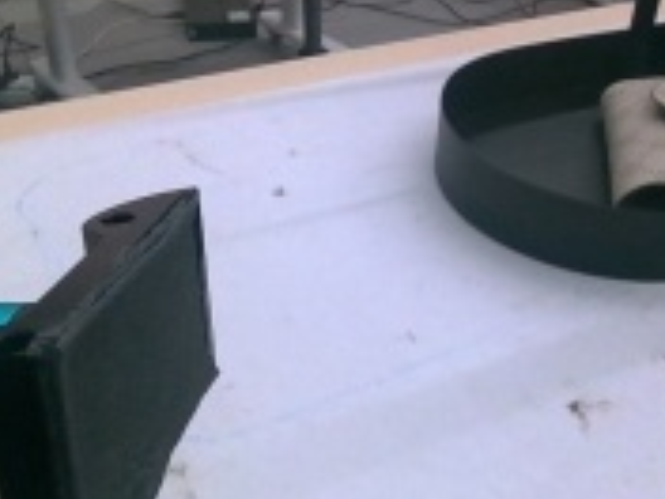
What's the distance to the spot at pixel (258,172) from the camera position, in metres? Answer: about 0.358 metres
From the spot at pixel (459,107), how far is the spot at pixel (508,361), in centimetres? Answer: about 14.7 centimetres
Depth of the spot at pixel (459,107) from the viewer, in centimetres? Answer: about 36.6 centimetres
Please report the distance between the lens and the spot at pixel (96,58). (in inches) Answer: about 83.8 inches
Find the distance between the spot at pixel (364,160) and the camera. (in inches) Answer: about 14.4 inches
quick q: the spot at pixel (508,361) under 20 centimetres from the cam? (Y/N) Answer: N
